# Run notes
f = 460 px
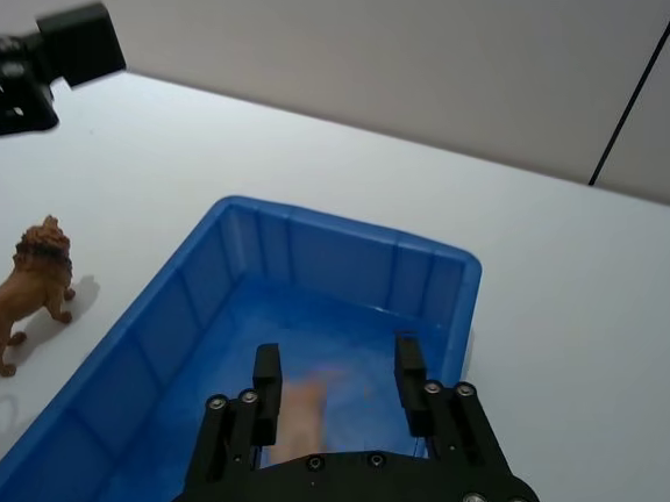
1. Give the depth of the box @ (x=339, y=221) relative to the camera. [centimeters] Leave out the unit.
30.1
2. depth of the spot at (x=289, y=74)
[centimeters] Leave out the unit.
52.9
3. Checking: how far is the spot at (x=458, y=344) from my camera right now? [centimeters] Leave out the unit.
24.2
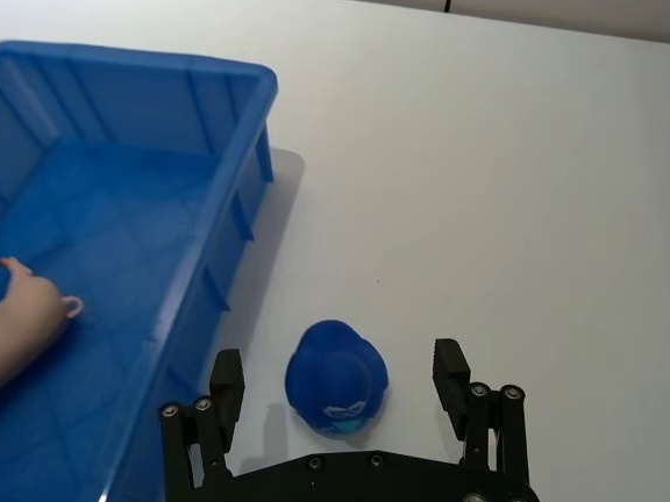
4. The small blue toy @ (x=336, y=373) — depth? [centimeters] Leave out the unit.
19.0
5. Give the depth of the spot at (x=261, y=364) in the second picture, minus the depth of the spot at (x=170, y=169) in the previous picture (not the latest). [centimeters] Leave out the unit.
-22.8
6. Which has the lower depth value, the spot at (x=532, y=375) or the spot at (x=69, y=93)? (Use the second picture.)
spot at (x=532, y=375)
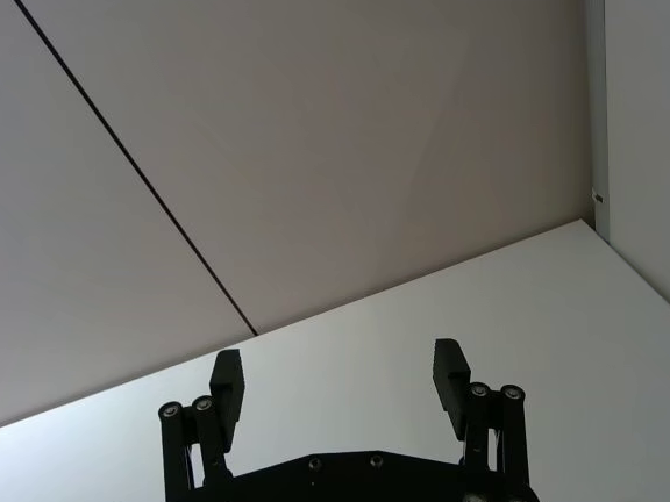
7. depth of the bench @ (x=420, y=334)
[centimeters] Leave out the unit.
50.5
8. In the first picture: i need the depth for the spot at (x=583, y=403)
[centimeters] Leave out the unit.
29.6
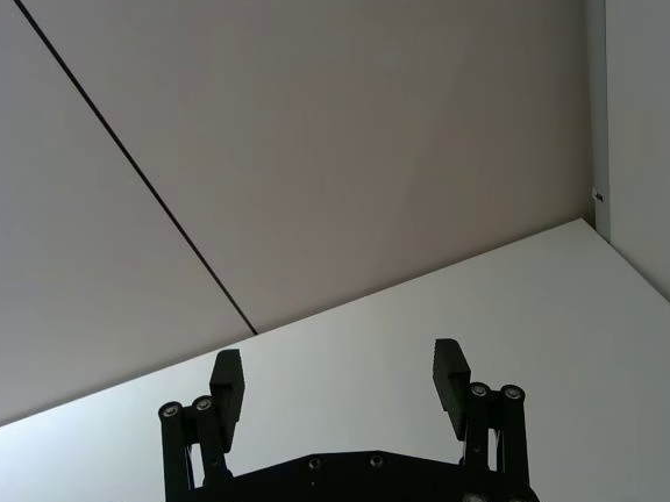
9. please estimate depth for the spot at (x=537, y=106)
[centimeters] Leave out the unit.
45.3
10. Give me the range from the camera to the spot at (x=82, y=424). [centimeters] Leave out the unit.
58.7
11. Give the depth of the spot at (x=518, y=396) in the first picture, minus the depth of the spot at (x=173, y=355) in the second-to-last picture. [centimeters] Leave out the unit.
-31.0
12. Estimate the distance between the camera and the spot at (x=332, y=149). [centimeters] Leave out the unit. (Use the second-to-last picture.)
45.8
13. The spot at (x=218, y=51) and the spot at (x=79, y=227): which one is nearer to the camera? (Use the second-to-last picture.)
spot at (x=218, y=51)
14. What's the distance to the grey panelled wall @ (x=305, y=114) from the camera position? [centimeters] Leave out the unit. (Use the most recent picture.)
43.3
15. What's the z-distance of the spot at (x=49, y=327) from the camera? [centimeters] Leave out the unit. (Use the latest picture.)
55.8
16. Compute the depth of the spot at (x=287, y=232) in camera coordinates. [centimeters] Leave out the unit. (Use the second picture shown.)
28.2
